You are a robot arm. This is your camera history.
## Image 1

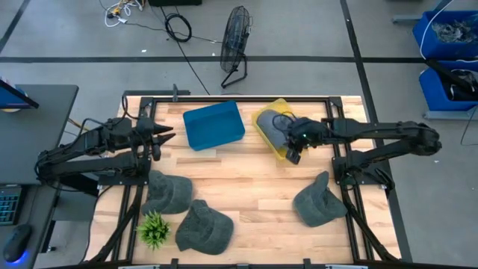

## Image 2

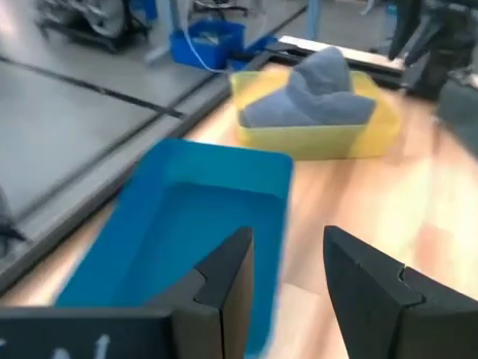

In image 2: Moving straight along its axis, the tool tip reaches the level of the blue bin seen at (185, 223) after 29.3 centimeters.
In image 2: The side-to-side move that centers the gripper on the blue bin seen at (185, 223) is 10.7 centimeters to the left.
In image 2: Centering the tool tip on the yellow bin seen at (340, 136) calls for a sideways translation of 11.1 centimeters to the right.
